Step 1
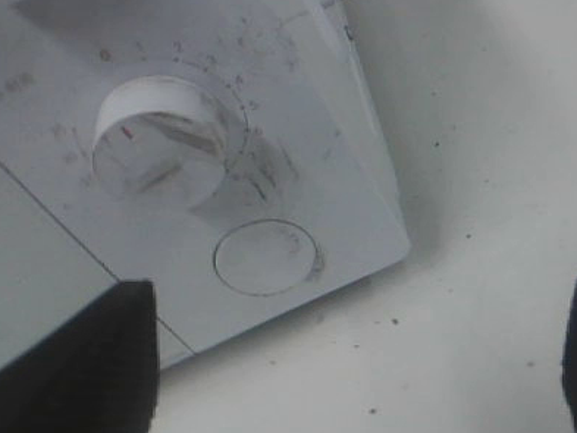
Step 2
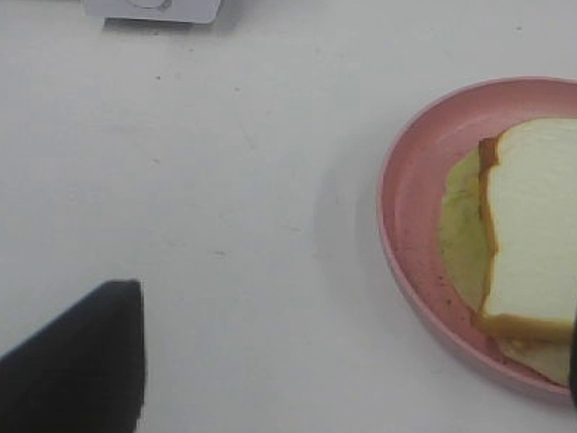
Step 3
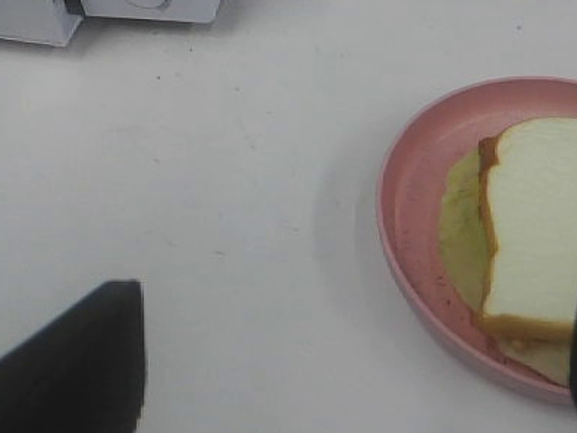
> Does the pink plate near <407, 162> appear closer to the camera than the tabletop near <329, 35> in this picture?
yes
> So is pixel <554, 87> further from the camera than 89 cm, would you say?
no
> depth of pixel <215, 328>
The camera depth at pixel <215, 328> is 40.0 cm.
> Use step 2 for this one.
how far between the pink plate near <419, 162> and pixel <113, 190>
The actual distance between the pink plate near <419, 162> and pixel <113, 190> is close to 18.6 cm.
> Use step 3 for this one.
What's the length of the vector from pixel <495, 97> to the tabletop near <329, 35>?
The distance separating pixel <495, 97> and the tabletop near <329, 35> is roughly 14.1 cm.
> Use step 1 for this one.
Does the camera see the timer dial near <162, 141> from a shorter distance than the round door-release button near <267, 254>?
yes
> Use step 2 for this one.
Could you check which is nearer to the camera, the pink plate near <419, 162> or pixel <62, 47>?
Of the pink plate near <419, 162> and pixel <62, 47>, the lower depth value goes to the pink plate near <419, 162>.
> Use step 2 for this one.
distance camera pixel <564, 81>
Looking through the camera, pixel <564, 81> is about 44.8 cm away.
